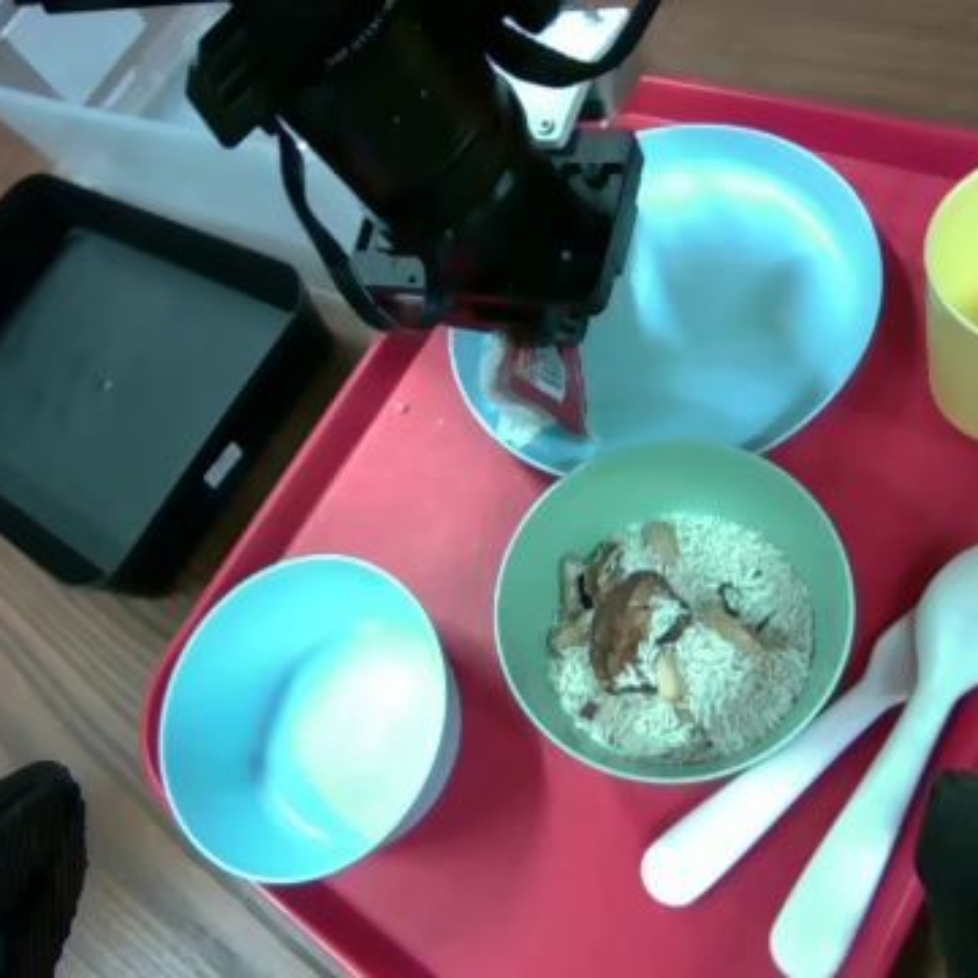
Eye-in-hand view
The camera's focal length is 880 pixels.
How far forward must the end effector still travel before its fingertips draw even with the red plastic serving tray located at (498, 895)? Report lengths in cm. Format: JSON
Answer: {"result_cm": 15.7}
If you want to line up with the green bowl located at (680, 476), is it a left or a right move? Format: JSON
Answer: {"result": "right"}
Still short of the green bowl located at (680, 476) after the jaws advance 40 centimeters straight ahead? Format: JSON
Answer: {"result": false}
